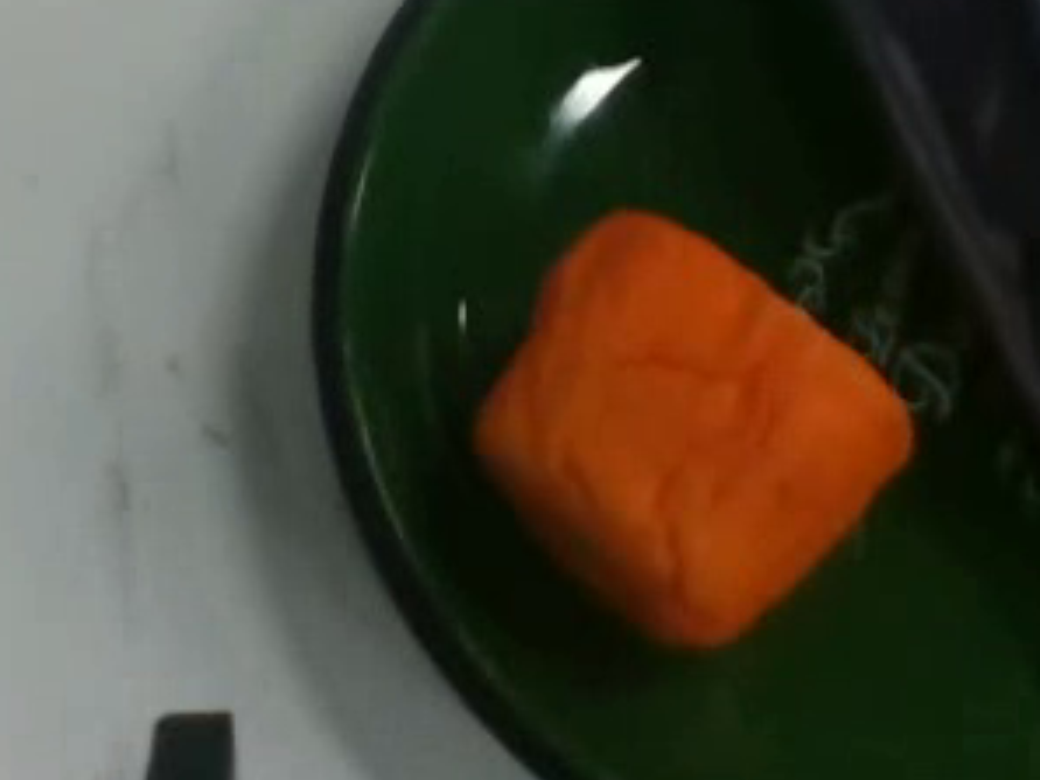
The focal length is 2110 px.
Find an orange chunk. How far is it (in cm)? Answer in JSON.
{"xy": [684, 435], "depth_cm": 32.2}
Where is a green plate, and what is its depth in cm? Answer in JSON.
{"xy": [926, 767], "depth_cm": 34.9}
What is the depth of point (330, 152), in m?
0.404
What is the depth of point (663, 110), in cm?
40.0
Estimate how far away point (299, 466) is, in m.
0.380
